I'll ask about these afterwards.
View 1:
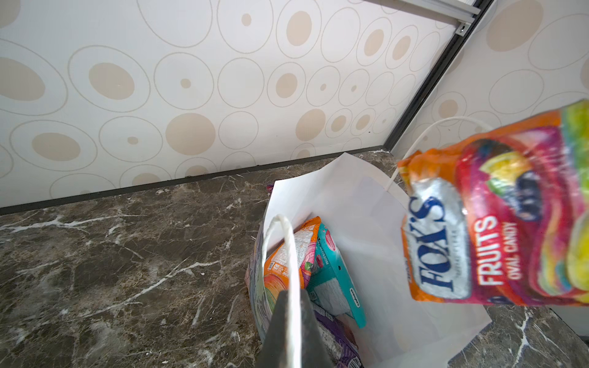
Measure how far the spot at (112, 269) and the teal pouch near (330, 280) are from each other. 36.7 cm
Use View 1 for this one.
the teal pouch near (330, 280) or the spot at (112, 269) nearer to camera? The teal pouch near (330, 280)
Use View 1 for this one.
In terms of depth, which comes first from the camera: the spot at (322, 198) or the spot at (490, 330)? The spot at (322, 198)
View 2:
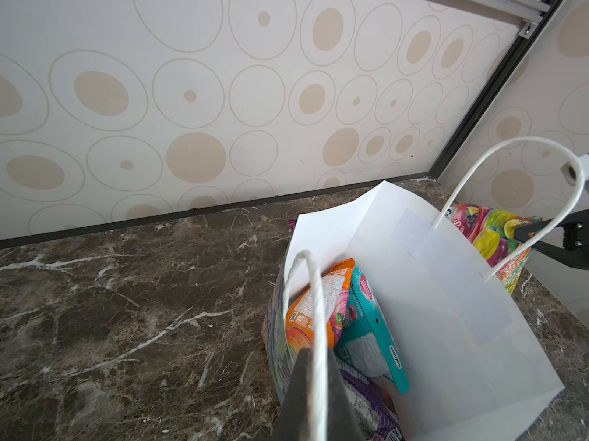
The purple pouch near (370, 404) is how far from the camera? 26.4 cm
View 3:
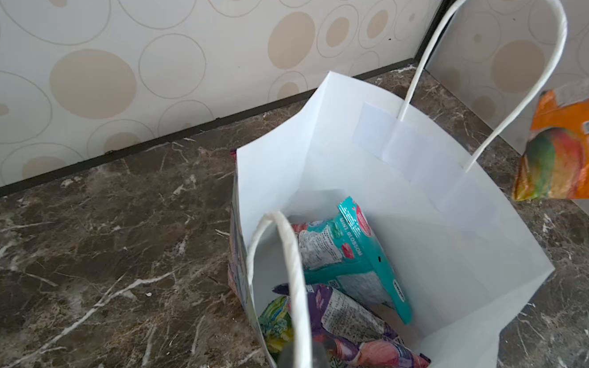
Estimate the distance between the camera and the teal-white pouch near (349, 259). 30.4 cm
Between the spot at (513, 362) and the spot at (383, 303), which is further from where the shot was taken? The spot at (513, 362)
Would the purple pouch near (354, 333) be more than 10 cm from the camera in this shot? Yep
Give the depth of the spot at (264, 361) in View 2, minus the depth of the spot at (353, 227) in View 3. 8.5 cm
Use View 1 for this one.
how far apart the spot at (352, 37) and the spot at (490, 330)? 68.7 cm
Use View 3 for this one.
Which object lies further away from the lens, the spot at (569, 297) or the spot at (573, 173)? The spot at (569, 297)
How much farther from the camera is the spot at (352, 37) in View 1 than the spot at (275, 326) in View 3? 20.1 cm
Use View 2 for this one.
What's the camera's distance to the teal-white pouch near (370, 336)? 28.5 cm
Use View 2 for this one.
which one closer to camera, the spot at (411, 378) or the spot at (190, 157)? The spot at (411, 378)
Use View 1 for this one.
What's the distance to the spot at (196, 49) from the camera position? 36.8 cm
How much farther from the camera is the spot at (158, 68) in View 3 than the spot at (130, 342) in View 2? 10.5 cm
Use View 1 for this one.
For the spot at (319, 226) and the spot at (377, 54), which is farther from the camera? The spot at (377, 54)
